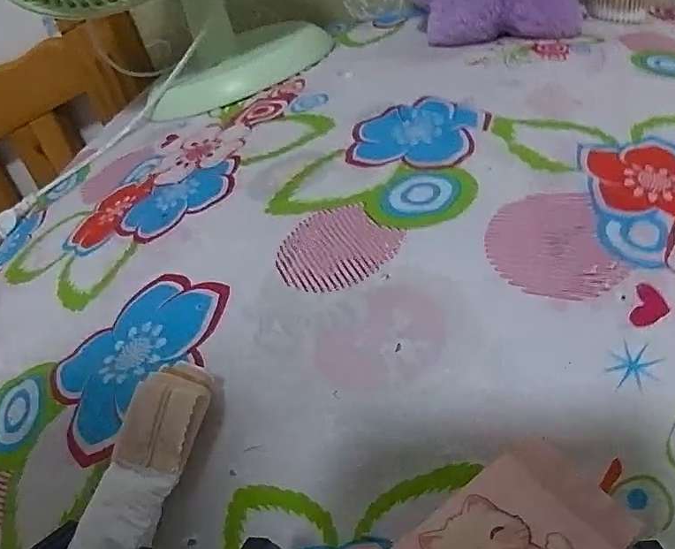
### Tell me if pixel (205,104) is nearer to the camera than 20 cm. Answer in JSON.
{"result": false}

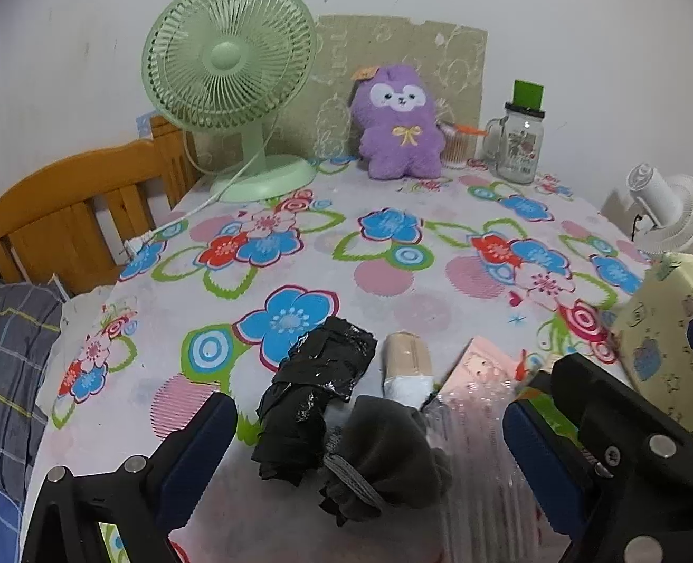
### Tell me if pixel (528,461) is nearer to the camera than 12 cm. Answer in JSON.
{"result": true}

